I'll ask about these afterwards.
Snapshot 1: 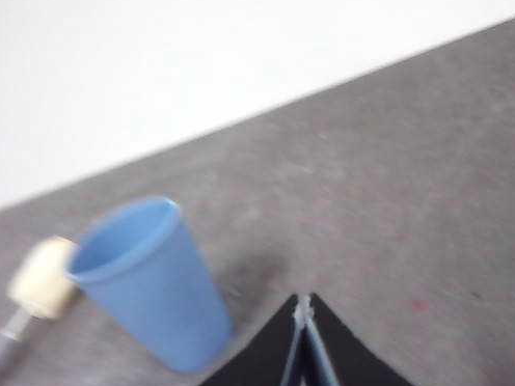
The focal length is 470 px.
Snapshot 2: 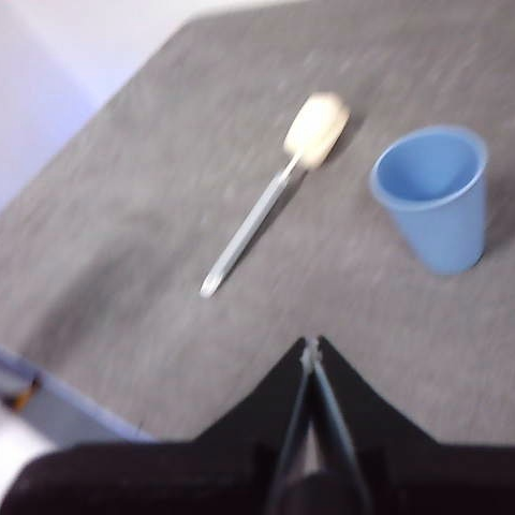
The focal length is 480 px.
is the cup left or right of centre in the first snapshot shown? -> left
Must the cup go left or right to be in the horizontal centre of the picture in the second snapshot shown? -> left
